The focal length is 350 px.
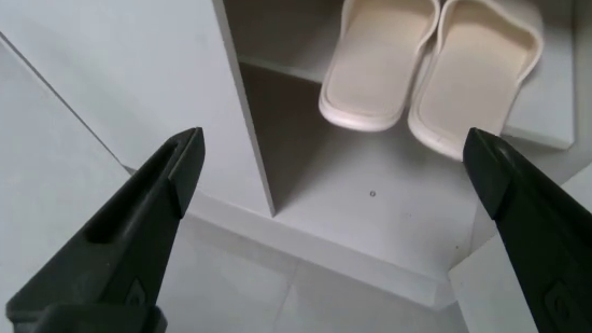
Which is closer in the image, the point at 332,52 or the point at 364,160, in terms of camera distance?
the point at 332,52

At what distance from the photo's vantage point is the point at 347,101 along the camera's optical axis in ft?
0.918

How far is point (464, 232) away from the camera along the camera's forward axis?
44.5 centimetres

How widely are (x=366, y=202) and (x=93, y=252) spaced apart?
1.420 feet

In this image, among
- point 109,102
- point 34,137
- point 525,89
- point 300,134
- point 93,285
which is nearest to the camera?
point 93,285

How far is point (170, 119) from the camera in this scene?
1.165 ft

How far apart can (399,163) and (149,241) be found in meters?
0.458

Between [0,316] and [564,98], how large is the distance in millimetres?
830

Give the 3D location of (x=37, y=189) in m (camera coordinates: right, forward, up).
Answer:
(-0.512, 0.710, -0.044)

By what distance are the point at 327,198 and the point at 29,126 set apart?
712 mm

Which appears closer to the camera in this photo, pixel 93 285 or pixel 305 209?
pixel 93 285

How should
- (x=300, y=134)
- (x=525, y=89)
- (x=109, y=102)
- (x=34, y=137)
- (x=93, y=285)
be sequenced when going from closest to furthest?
(x=93, y=285) → (x=525, y=89) → (x=109, y=102) → (x=300, y=134) → (x=34, y=137)

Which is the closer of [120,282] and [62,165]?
[120,282]

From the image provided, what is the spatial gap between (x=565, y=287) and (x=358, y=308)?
535 mm

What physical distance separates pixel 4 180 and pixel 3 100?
231 mm

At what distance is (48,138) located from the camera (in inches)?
30.31

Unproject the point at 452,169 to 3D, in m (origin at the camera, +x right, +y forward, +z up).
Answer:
(0.223, 0.488, -0.005)

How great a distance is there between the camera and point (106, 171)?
2.366ft

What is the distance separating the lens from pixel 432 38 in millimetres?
308

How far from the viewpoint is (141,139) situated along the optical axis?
43.4 centimetres

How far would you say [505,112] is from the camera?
25.8 cm

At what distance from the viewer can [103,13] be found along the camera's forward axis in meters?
0.259

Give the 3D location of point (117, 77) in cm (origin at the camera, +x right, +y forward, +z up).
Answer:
(-16.6, 32.9, 8.3)
